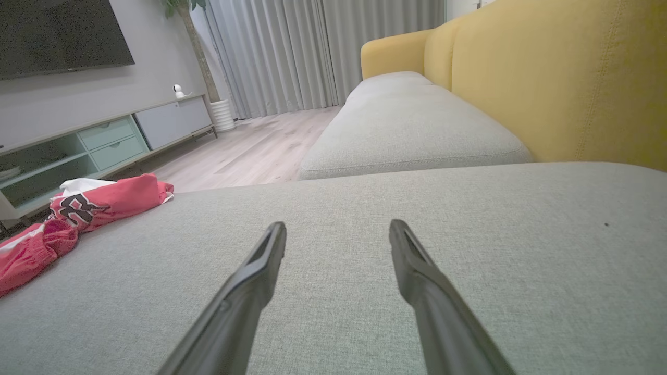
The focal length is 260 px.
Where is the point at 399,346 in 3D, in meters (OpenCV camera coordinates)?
(0.045, 0.094, 0.172)

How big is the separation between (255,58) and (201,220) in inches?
154.23

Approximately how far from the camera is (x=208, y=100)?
294.7cm

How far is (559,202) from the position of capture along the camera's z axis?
0.278 meters

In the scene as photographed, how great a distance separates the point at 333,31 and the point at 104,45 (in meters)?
2.416

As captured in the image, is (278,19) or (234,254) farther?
(278,19)

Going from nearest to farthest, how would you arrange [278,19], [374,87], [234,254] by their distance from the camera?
[234,254], [374,87], [278,19]

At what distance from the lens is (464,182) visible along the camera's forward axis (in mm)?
356

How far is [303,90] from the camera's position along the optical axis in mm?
3655

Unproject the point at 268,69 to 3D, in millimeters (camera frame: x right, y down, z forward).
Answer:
(-928, -1971, 3600)

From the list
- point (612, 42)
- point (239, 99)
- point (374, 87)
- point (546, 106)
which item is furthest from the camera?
point (239, 99)

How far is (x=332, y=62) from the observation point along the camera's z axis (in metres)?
3.408

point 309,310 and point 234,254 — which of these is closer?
point 309,310

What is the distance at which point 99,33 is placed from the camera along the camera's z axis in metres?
1.990

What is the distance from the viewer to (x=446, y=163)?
55.3 centimetres

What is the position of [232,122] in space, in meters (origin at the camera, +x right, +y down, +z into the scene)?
(-1.327, -1.127, 3.337)

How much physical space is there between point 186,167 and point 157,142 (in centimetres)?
40.6

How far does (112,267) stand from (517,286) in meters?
0.433

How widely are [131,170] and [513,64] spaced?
2704mm

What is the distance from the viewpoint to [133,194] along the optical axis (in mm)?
445

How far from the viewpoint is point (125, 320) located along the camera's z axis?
0.235 metres

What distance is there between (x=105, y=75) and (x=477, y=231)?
10.102 ft
